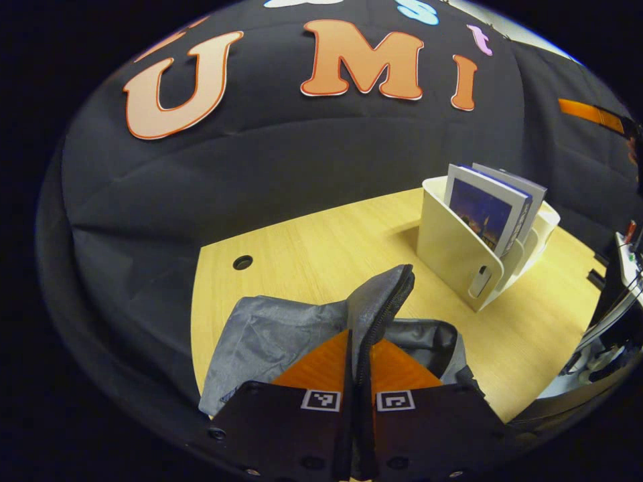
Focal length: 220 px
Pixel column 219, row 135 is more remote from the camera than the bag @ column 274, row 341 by 12.3 centimeters.
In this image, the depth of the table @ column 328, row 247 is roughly 57.1 centimeters.
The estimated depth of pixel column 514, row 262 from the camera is 28.8 centimeters.
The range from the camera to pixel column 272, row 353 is 30.5 centimeters.
